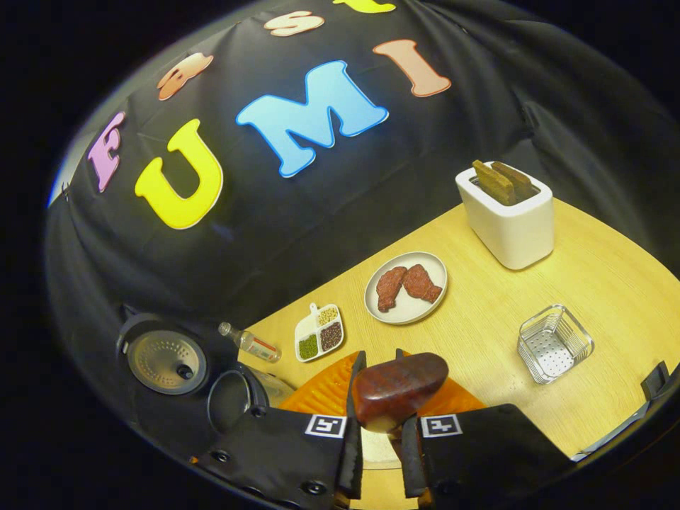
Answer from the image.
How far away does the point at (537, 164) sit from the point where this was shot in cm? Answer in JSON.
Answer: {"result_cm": 55.5}
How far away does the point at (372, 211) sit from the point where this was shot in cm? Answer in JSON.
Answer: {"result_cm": 67.0}
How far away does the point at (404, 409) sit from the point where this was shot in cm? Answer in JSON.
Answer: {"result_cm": 6.0}
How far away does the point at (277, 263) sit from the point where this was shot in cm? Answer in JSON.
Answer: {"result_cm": 70.6}
